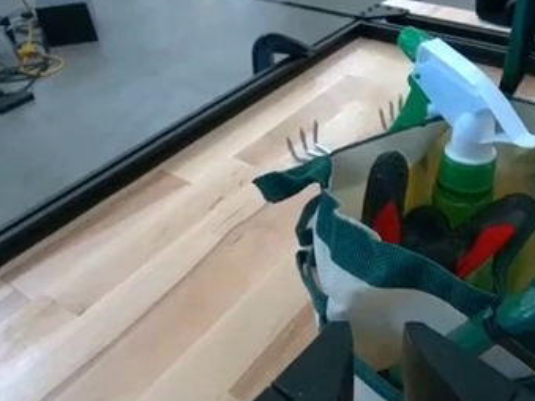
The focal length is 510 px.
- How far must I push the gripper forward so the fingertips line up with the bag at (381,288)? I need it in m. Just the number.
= 0.074
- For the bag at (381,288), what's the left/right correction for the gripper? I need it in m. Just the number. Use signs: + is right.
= 0.008
